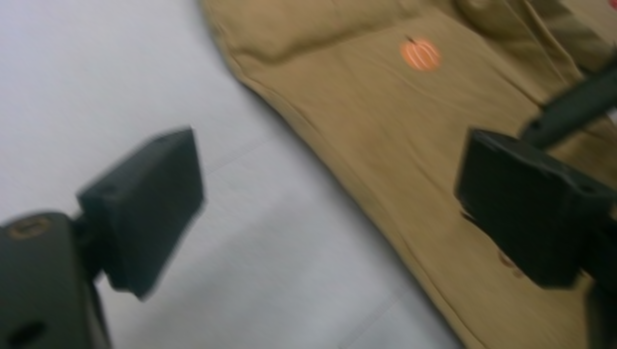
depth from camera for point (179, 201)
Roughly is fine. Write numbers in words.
Three inches.
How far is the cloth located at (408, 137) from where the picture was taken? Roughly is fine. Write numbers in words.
Seven inches.
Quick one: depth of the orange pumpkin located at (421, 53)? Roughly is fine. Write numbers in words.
Eight inches.
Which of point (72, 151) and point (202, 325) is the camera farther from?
Point (72, 151).
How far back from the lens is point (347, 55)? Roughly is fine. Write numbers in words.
Seven inches.
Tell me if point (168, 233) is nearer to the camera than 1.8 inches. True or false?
False.
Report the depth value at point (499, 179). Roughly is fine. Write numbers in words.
Three inches.
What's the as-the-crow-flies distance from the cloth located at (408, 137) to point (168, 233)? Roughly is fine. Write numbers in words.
Five inches.
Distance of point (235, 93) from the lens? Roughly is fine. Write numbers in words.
Seven inches.
